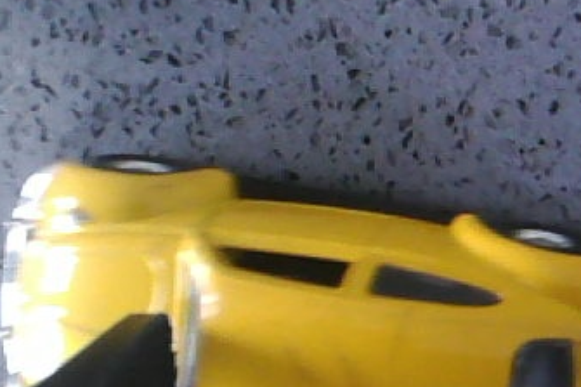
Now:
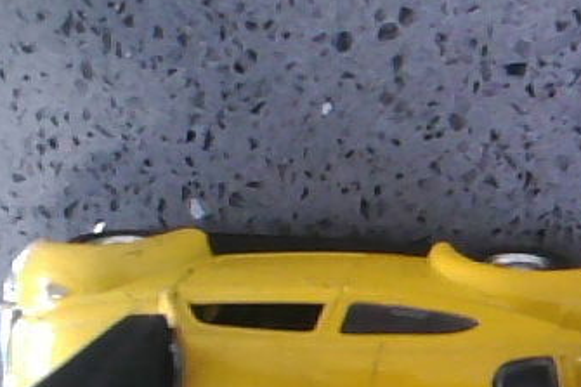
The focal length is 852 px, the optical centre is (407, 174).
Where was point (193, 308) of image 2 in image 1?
moved
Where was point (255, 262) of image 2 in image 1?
moved
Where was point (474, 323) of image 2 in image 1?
moved
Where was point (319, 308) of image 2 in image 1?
moved
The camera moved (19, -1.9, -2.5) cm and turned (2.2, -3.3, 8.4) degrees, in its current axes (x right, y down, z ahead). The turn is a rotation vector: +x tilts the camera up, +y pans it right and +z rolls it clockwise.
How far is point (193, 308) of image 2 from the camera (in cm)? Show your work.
Match in image 1: it moved, so can't triangulate
Depth ≈ 11.3 cm
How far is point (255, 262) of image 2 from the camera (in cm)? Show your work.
Match in image 1: it moved, so can't triangulate
Depth ≈ 12.3 cm
